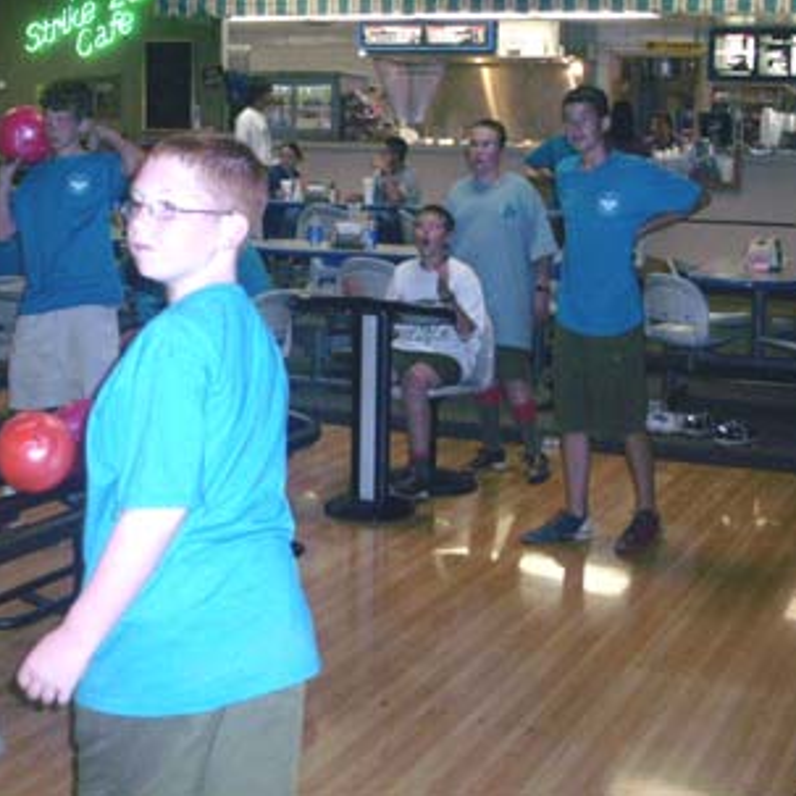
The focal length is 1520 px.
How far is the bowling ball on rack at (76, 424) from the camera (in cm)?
279.3
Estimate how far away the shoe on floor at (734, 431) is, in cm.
737.5
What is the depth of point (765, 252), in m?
8.12
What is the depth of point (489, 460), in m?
6.89
